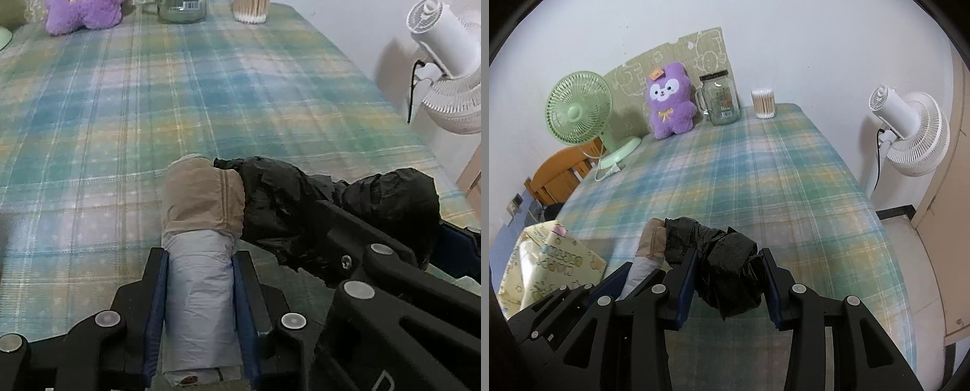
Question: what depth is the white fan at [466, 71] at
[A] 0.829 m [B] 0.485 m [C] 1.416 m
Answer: B

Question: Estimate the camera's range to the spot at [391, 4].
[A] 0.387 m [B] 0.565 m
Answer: B

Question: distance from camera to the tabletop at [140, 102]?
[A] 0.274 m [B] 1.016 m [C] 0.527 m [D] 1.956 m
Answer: A

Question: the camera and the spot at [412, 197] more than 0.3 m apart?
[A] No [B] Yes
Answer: A

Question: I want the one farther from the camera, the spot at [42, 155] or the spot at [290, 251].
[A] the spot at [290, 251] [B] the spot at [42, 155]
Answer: B

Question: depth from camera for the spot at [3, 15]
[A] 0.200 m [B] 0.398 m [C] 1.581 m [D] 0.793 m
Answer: B

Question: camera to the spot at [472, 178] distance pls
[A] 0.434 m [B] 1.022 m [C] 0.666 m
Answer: B

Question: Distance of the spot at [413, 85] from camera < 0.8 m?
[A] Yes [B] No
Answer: A

